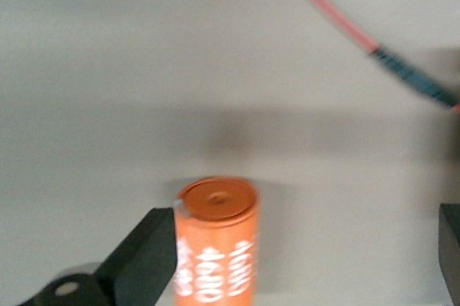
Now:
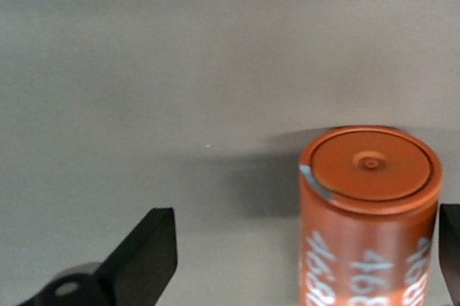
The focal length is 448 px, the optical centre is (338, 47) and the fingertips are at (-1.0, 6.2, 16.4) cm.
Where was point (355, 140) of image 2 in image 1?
[214, 186]
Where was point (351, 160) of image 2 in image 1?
[206, 197]
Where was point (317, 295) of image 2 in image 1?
[183, 276]
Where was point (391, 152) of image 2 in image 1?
[233, 193]
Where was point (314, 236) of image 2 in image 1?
[182, 240]
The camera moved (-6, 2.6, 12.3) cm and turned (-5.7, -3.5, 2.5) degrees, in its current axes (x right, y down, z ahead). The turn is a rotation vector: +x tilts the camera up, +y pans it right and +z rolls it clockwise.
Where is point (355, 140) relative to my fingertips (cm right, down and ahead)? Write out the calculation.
In image 1: (214, 186)
Lens distortion: small
Without the rotation = (214, 186) rotated by (5.7, 3.5, -2.5) degrees = (251, 141)
Disparity in x = 251 - 355 = -104 px
Pixels from centre = 251 - 338 = -87 px
Depth = (focal length * move right - pixels from centre * move ahead) / disparity = (448 * (-6) - (-87) * 12.3) / (-104) = (-2688 - (-1070.1)) / (-104) = -1617.9 / (-104) = 15.6 cm
Right of the camera = (x - centre x) * depth / focal length = (355 - 338) * 15.6 / 448 = 0.6 cm
Down from the camera = (y - centre y) * depth / focal length = (140 - 47) * 15.6 / 448 = 3.2 cm
From the fingertips = (right, down, depth) - fingertips = (0.6, 3.2, 15.6) - (-1.0, 6.2, 16.4) = (1.6, -3.0, -0.8) cm
Would the fingertips close on that exact spot? no
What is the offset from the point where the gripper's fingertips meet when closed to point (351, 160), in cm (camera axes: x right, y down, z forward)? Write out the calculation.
In image 1: (206, 197)
Lens distortion: small
Without the rotation = (206, 197) rotated by (5.7, 3.5, -2.5) degrees = (244, 152)
Disparity in x = 244 - 351 = -107 px
Pixels from centre = 244 - 338 = -94 px
Depth = (focal length * move right - pixels from centre * move ahead) / disparity = (448 * (-6) - (-94) * 12.3) / (-107) = (-2688 - (-1156.2)) / (-107) = -1531.8 / (-107) = 14.3 cm
Right of the camera = (x - centre x) * depth / focal length = (351 - 338) * 14.3 / 448 = 0.4 cm
Down from the camera = (y - centre y) * depth / focal length = (160 - 47) * 14.3 / 448 = 3.6 cm
From the fingertips = (right, down, depth) - fingertips = (0.4, 3.6, 14.3) - (-1.0, 6.2, 16.4) = (1.4, -2.6, -2.1) cm
Would the fingertips close on that exact spot? no
